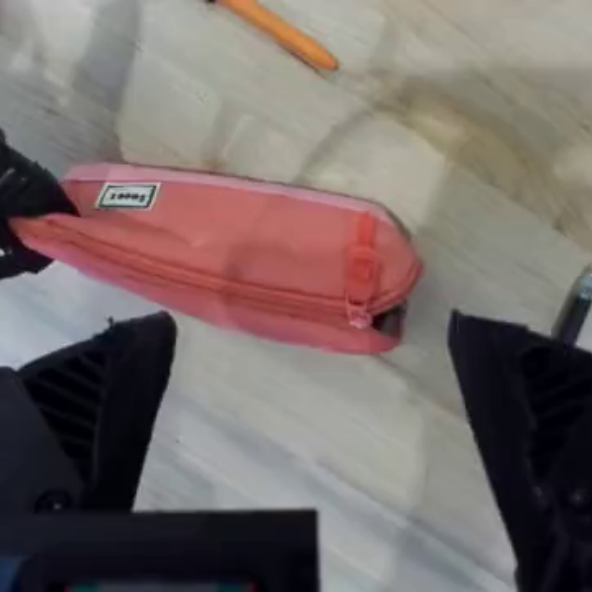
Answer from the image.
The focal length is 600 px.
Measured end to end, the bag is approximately 200mm.
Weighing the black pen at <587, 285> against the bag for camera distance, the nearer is the bag.
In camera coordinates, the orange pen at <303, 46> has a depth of 352mm.
